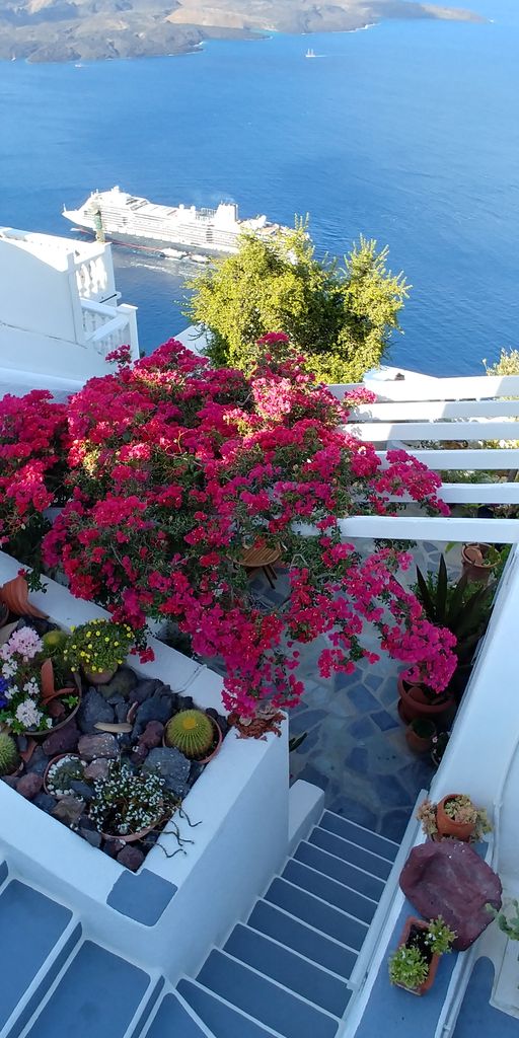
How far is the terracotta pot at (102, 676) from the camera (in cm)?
474.2
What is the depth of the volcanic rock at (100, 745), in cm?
432.8
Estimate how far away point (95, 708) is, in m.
4.570
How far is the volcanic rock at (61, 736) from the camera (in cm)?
439.5
